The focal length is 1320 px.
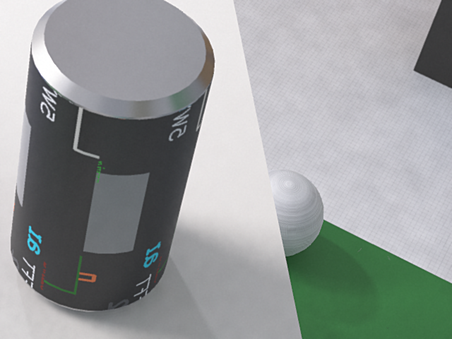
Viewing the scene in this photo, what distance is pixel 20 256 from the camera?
0.53m

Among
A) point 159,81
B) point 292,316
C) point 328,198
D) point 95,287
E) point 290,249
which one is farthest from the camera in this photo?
point 328,198

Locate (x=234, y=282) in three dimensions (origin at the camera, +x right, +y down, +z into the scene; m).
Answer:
(0.004, 0.048, 0.563)

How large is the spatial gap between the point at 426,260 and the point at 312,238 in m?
1.33

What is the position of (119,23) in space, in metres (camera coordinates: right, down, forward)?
(-0.039, -0.053, 0.476)

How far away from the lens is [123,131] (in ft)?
1.50

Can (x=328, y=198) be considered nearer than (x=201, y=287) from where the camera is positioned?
No

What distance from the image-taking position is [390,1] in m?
2.57

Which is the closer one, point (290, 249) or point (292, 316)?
point (292, 316)

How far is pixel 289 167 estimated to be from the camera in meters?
2.22

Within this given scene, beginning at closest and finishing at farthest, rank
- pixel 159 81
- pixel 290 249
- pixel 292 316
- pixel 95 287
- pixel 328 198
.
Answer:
pixel 159 81, pixel 95 287, pixel 292 316, pixel 290 249, pixel 328 198

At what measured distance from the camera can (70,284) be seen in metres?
0.52

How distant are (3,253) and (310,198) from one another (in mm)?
319

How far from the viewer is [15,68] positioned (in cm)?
62.4

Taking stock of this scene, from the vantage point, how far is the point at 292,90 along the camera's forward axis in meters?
2.35

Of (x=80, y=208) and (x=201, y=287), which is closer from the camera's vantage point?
(x=80, y=208)

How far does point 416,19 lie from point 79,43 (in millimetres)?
2137

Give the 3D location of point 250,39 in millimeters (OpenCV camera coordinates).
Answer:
(45, -237, 2417)

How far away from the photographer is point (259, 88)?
233.5 centimetres

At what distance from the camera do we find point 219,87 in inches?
25.24

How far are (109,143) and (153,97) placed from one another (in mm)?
23

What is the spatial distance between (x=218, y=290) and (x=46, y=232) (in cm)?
8.8

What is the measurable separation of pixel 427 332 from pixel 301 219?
0.11 m
